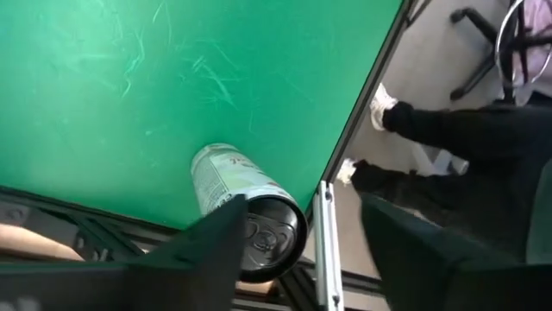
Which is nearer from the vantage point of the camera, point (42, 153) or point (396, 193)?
point (42, 153)

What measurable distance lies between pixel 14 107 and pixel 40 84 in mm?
26

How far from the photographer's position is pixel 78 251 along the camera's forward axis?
238mm

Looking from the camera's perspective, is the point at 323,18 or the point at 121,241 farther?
the point at 323,18

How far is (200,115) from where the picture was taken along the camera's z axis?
0.879ft

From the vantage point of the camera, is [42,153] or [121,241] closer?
[42,153]

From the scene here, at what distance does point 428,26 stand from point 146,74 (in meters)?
1.50

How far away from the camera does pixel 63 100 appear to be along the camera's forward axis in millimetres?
225

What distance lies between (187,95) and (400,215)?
22.6cm

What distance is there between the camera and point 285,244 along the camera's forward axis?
0.16 metres

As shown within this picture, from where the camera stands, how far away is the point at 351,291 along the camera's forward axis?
0.41 m

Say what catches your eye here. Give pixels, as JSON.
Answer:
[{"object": "green-and-white can", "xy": [246, 212]}]

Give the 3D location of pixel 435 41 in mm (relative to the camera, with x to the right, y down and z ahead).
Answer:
(791, -592, 1389)

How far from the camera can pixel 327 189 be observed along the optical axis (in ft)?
1.09

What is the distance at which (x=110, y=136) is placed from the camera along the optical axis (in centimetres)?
24.5

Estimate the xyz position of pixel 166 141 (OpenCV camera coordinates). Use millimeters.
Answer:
(-105, -17, 263)

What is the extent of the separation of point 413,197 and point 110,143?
0.87 metres

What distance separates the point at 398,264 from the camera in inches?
3.13
